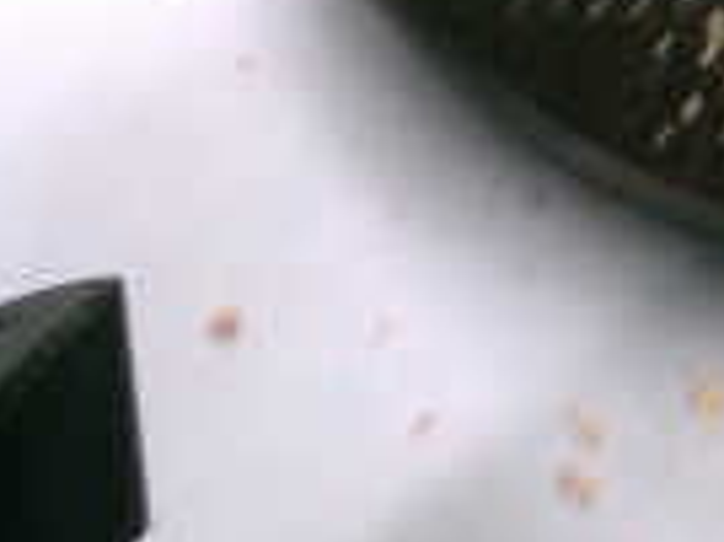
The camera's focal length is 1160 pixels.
**Calculate the distance from the surface at column 83, row 485 to the surface at column 640, row 410. Reply in plain English.**
Estimated: 3.5 inches.

**Pick the farther one: the surface at column 576, row 195 or the surface at column 83, row 485. Reply in plain English.**
The farther one is the surface at column 576, row 195.

**distance camera the surface at column 227, row 24
Reply in plain English.**
That's 7.7 inches.

**The surface at column 699, row 233 is how far from the camera? Reply in plain English.**
Somewhere near 6.7 inches.

**Measure the straight-line distance from the surface at column 576, row 195 to the surface at column 227, row 24. Reply in plain English.**
The distance is about 2.6 inches.

